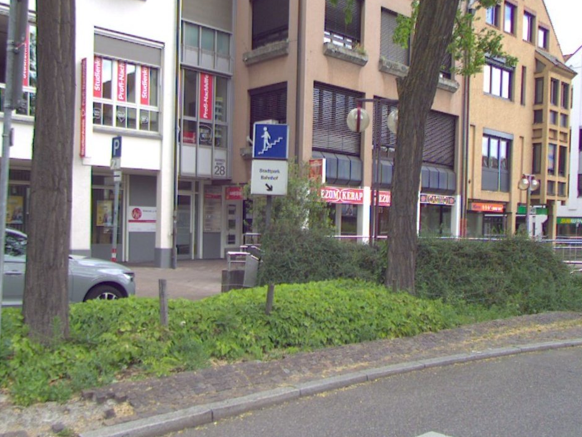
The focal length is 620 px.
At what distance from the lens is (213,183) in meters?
24.8

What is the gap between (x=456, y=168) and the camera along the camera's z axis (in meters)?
28.0

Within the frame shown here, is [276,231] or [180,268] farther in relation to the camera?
[180,268]

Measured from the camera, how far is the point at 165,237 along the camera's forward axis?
20083 mm

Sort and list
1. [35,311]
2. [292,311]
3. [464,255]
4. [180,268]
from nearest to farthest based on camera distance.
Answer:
[35,311] → [292,311] → [464,255] → [180,268]

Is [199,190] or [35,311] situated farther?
[199,190]

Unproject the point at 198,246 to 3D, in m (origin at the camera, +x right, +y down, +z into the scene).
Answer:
(-3.69, 1.07, 24.27)

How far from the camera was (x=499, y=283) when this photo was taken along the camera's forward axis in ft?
39.3

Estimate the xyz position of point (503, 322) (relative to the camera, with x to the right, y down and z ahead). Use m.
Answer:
(3.16, 1.50, 9.44)

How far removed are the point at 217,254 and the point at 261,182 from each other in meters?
12.1

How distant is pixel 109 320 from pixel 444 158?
23.7 m

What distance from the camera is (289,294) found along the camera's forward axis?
27.3 ft

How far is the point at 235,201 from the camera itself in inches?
1011

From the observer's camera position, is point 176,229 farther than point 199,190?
No

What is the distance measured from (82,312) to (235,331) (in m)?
1.79

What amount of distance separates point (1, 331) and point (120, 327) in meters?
1.34

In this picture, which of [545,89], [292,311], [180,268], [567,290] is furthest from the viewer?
[545,89]

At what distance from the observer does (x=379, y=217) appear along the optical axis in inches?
517

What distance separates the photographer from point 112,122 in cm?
2290

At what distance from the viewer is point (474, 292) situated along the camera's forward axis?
11927mm

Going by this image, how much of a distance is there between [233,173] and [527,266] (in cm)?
1345

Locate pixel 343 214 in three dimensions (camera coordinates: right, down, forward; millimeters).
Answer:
(2169, -175, 26301)

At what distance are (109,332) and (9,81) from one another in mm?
2579
